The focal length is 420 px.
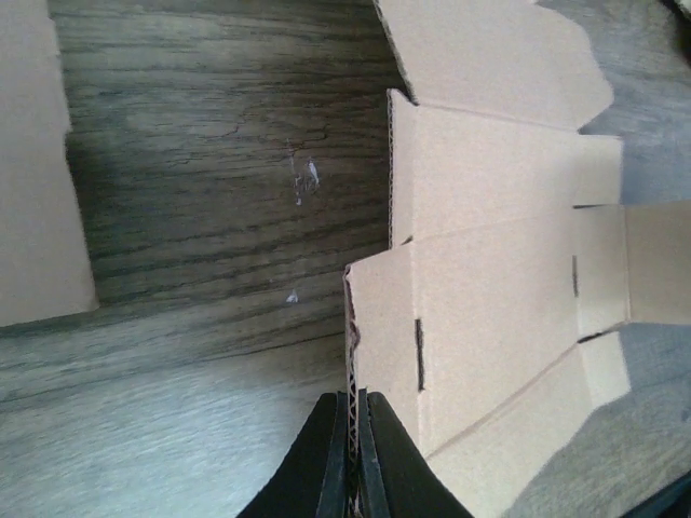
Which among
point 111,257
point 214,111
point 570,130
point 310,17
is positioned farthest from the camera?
point 570,130

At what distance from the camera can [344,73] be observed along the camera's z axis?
0.226 meters

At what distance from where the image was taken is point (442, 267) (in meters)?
0.194

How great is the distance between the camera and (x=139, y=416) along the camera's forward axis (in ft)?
0.575

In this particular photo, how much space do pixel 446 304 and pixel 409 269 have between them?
3.0 centimetres

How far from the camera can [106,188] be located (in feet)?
0.572

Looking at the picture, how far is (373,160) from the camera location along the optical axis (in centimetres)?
23.0

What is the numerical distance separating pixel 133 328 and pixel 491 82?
0.221 meters

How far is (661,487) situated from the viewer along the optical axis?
32.7 centimetres

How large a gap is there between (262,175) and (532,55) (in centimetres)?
19.5

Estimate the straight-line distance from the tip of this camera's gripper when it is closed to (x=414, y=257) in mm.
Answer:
98

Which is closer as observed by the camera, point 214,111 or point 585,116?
point 214,111

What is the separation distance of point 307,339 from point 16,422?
0.118 meters

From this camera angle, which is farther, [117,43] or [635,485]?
[635,485]

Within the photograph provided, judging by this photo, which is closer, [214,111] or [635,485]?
[214,111]

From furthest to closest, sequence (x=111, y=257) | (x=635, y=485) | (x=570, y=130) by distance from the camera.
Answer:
(x=635, y=485)
(x=570, y=130)
(x=111, y=257)

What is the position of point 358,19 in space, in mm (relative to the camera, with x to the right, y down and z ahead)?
(5, -134, 231)

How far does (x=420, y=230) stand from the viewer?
185 millimetres

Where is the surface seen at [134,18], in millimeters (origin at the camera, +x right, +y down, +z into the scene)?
(-94, -106, 182)

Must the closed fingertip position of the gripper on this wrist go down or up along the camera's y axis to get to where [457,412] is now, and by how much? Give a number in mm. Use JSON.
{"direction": "down", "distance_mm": 36}

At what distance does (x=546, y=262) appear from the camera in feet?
0.857

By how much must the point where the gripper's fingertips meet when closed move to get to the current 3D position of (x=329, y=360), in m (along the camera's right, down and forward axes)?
(-0.011, 0.015, 0.118)

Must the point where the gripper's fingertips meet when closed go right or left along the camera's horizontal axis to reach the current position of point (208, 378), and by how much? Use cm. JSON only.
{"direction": "left", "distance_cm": 6.3}

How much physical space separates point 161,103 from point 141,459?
0.502 feet

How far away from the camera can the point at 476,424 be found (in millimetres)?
210

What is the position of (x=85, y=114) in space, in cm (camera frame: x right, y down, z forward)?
(-10.9, -6.1, 17.3)

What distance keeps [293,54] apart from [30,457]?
209 millimetres
